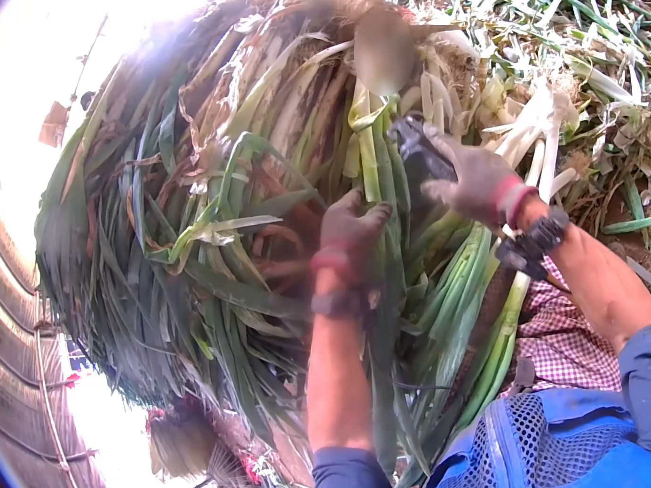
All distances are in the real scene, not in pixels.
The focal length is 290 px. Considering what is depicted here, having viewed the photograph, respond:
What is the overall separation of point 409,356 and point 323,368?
0.667 feet

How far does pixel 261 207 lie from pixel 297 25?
0.35m

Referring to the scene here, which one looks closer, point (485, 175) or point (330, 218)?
point (485, 175)

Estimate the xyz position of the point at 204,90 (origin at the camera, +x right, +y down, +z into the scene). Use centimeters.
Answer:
(-23.9, -27.5, 44.6)

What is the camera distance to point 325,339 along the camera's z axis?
324 mm

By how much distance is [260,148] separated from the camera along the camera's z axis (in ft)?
1.24

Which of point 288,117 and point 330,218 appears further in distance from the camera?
point 288,117

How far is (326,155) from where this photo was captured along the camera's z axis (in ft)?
1.71

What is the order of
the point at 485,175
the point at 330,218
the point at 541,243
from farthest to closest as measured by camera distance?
the point at 330,218 → the point at 485,175 → the point at 541,243

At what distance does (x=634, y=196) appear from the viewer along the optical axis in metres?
0.45

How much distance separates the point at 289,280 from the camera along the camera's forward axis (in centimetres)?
48.6

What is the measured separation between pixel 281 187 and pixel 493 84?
43.4 centimetres

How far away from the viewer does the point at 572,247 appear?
0.21 meters

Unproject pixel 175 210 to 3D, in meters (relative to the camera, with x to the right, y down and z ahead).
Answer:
(-0.253, -0.051, 0.432)

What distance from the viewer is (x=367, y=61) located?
0.42 m

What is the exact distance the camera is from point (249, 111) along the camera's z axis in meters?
0.40

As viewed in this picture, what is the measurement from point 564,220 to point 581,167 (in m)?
0.32

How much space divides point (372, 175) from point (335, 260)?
14.7cm

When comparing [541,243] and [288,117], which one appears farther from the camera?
[288,117]

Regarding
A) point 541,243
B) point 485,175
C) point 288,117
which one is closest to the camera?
point 541,243

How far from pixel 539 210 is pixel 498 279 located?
20.8 cm

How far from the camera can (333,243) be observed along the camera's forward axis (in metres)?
0.35

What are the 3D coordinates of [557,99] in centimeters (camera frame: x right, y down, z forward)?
(41.3, -27.5, 35.1)
